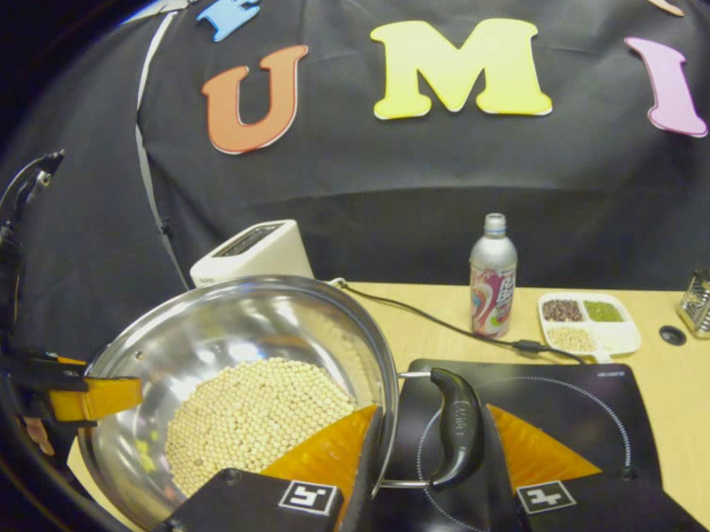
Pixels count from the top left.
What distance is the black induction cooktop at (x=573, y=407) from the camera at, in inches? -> 8.2 inches
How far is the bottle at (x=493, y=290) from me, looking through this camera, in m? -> 0.374 metres
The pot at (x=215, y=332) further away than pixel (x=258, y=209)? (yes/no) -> no
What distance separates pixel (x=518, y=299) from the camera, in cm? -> 48.7 centimetres
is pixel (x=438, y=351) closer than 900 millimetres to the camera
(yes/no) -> yes
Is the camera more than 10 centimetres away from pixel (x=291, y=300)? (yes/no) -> yes
